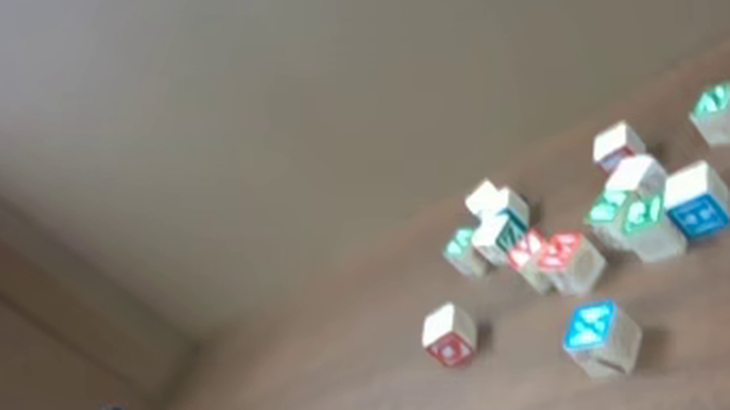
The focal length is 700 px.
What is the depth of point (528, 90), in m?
0.673
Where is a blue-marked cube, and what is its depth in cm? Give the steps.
Position in the image: (696, 191)
Opposite edges: (682, 169), (713, 232)
Apparent span = √((713 - 682)² + (232 - 169)²) = 70 px
Actual span ≈ 4.3 cm
Distance = focal length · actual span / apparent span = 700 · 4.3 / 70 = 43.0 cm
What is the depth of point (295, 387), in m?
0.704
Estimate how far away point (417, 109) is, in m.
0.718
